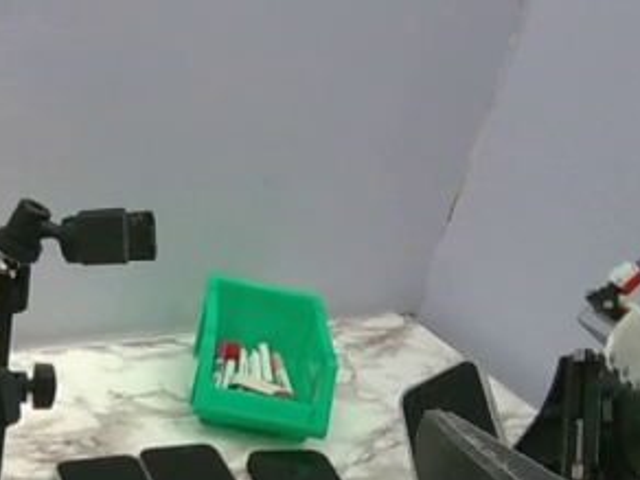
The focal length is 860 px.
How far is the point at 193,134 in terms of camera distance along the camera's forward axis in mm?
823

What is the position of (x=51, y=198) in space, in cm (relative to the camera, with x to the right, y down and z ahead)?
(-24.1, -3.8, 75.6)

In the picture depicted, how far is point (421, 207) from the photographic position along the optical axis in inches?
42.11

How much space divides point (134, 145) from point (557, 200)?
0.479 metres

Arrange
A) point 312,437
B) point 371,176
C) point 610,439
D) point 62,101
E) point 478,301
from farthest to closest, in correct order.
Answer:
point 478,301 > point 371,176 > point 312,437 > point 62,101 > point 610,439

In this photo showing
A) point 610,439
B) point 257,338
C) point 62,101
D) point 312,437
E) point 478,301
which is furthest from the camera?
point 478,301

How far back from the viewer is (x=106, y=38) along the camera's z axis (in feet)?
2.383

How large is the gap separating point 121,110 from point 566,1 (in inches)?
20.02

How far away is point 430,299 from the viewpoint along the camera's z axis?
1139 millimetres

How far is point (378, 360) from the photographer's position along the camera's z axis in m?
0.976

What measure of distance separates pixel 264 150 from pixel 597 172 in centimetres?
35.5

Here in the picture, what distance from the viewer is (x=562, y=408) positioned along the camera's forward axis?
1.912 feet

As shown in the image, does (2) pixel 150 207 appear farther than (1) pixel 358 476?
Yes

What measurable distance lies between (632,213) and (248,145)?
1.309ft

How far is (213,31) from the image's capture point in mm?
788

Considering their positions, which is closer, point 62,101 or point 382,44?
point 62,101

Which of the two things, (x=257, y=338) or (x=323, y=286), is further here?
(x=323, y=286)

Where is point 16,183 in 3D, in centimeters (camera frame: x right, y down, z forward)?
(-26.4, -5.1, 72.9)

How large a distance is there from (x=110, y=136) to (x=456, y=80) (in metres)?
0.422

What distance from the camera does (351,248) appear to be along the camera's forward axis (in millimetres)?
1027

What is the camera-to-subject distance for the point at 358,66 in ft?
2.986

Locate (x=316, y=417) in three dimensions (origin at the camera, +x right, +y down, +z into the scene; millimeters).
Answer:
(-4, 156, 749)

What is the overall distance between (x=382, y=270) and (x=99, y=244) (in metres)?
0.689
